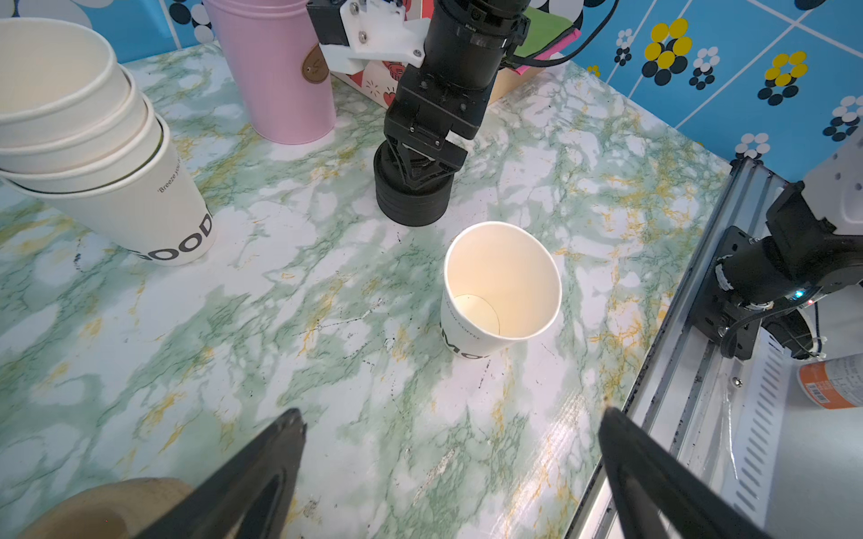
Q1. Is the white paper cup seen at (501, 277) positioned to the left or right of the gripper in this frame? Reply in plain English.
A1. Going by the photo, right.

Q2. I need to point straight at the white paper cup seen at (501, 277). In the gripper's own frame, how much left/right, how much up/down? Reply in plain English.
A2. It's 51 mm to the right and 61 mm down.

